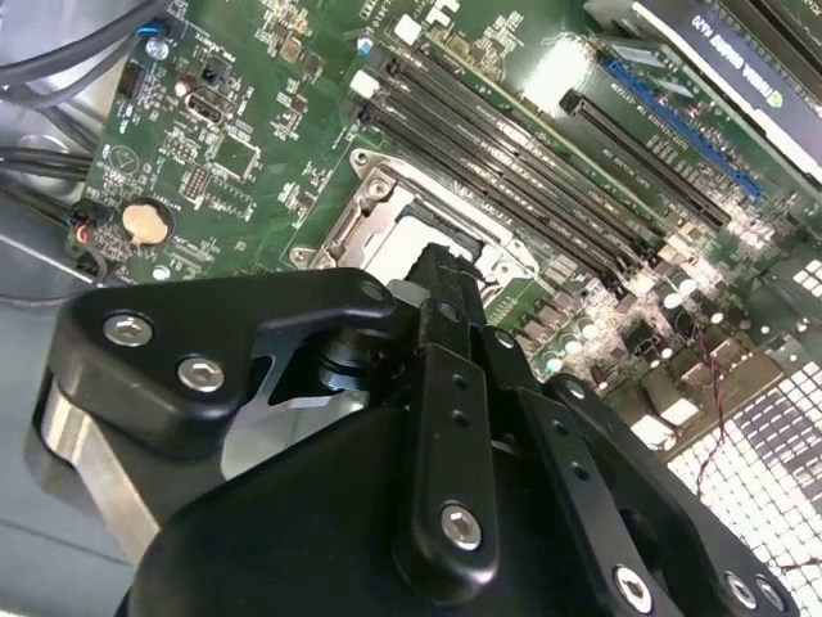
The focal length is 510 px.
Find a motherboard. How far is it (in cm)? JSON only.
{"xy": [552, 140], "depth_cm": 21.0}
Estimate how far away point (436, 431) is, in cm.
7.7
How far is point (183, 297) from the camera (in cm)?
8.2
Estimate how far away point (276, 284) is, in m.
0.10
